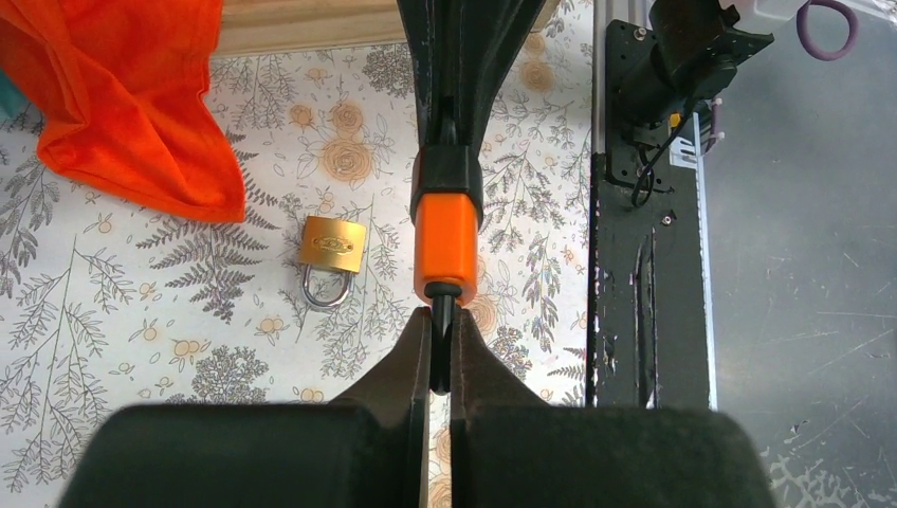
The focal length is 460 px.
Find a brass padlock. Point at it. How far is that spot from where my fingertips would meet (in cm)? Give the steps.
Where the fingertips would meet: at (444, 316), depth ~ 14.9 cm
Brass padlock: at (331, 251), depth ~ 35.6 cm
Ahead = object depth - fingertip depth = 35.6 - 14.9 = 20.7 cm
Right of the fingertips ~ -9.1 cm
Down from the fingertips ~ -2.5 cm
Total distance = sqrt(ahead**2 + right**2 + down**2) = sqrt(20.7**2 + (-9.1)**2 + (-2.5)**2) = 22.7 cm
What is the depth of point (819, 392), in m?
0.46
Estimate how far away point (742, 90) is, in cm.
53.8
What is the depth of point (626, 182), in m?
0.45
